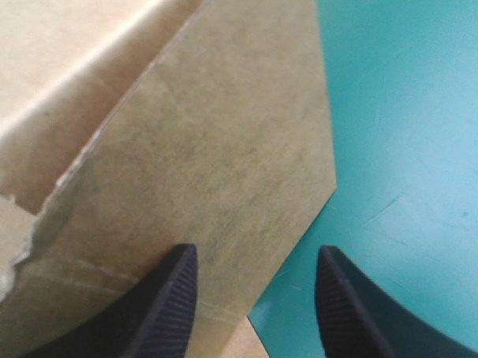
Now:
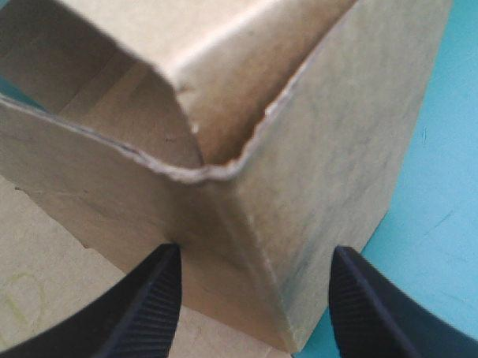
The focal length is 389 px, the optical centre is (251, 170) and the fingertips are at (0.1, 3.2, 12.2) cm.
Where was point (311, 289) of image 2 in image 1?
[231, 274]
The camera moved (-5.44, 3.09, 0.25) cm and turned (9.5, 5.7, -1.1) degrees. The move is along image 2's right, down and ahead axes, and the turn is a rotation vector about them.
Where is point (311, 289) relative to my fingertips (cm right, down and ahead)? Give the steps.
Match in image 1: (231, 274)
Lens distortion: small
Corrected for the turn = (231, 274) rotated by (-9.5, -5.7, 1.1) degrees = (187, 348)
Disparity in x = 187 - 311 = -124 px
Pixels from centre = 187 - 251 = -64 px
Depth = (focal length × move right - pixels from centre × move ahead) / disparity = (389 × (-5.44) - (-64) × 0.25) / (-124) = (-2116.16 - (-16)) / (-124) = -2100.16 / (-124) = 16.9 cm
Right of the camera = (x - centre x) × depth / focal length = (311 - 251) × 16.9 / 389 = 2.6 cm
Down from the camera = (y - centre y) × depth / focal length = (289 - 170) × 16.9 / 389 = 5.2 cm
From the fingertips = (right, down, depth) - fingertips = (2.6, 5.2, 16.9) - (0.1, 3.2, 12.2) = (2.5, 2.0, 4.7) cm
Is that point where the fingertips would close? no
